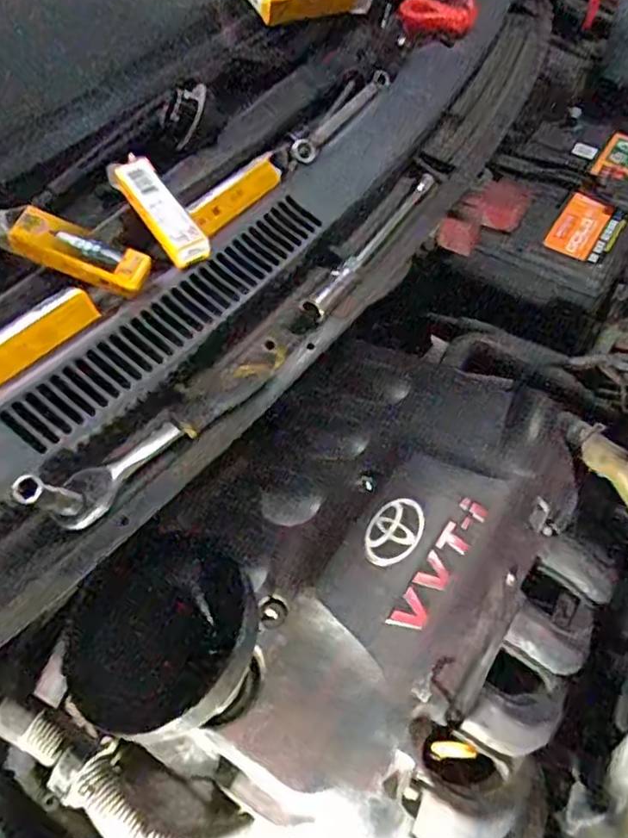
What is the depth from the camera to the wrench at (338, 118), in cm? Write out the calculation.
Opposite edges: (293, 160), (384, 71)
Physical size across the view: about 11.4 cm
Size in the image = sqrt((384 - 293)^2 + (160 - 71)^2) = 127 px
Focal length: about 660 px
Depth = focal length * physical size / size in the image = 660 * 11.4 / 127 = 59.2 cm
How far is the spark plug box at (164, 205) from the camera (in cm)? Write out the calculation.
Opposite edges: (122, 163), (199, 262)
Physical size across the view: about 8.9 cm
Size in the image = sqrt((199 - 122)^2 + (262 - 163)^2) = 125 px
Depth = focal length * physical size / size in the image = 660 * 8.9 / 125 = 47.0 cm
